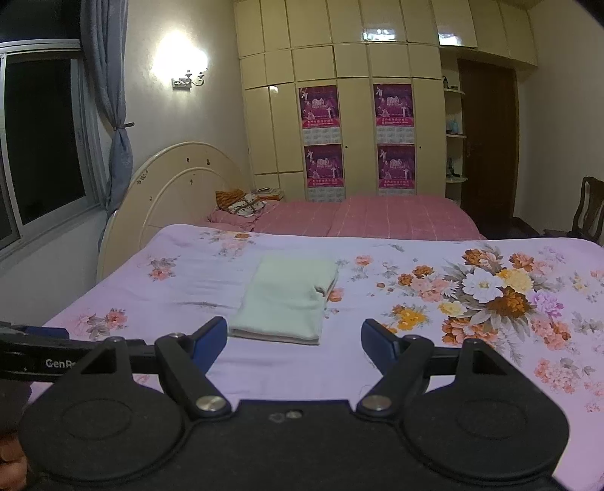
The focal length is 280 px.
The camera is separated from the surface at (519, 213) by 282.5 cm.
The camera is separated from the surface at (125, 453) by 3.5 cm.
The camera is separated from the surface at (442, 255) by 75.2 cm.
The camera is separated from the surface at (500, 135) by 252.9 cm.
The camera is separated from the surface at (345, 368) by 43.9 cm.
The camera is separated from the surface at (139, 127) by 135.4 cm.
